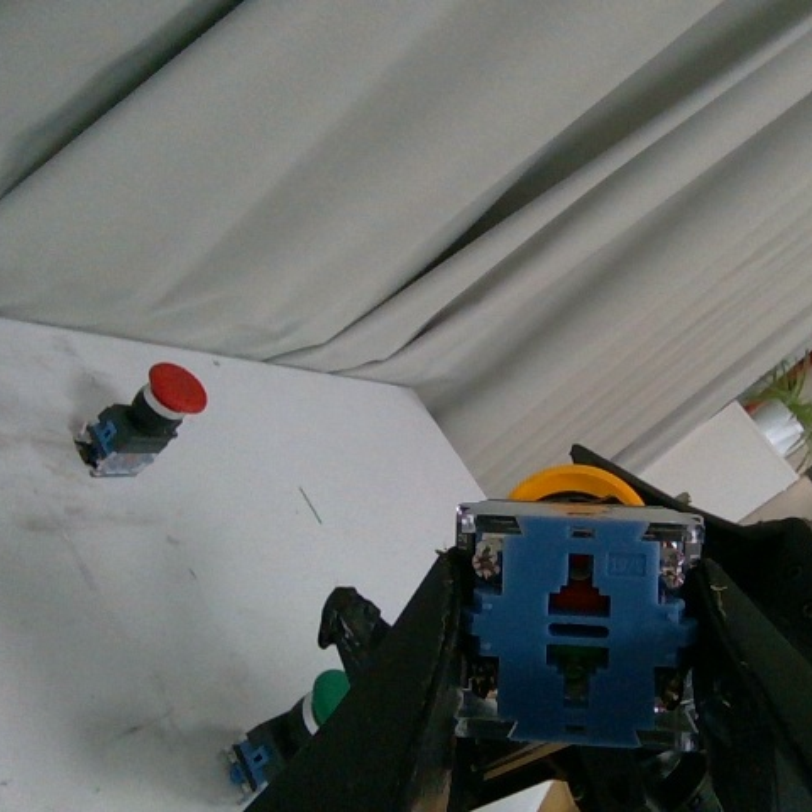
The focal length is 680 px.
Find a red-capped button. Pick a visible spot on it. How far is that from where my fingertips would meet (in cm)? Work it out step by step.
Where the fingertips would meet: at (565, 558), depth: about 10.2 cm
Red-capped button: at (180, 393), depth: about 39.7 cm
Ahead = object depth - fingertip depth = 39.7 - 10.2 = 29.5 cm
Right of the fingertips: about -20.1 cm
Down from the fingertips: about -3.5 cm
Total distance = sqrt(ahead^2 + right^2 + down^2) = sqrt(29.5^2 + (-20.1)^2 + (-3.5)^2) = 35.9 cm
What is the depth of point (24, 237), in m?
0.365
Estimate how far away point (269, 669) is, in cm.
41.6
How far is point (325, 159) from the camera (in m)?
0.446
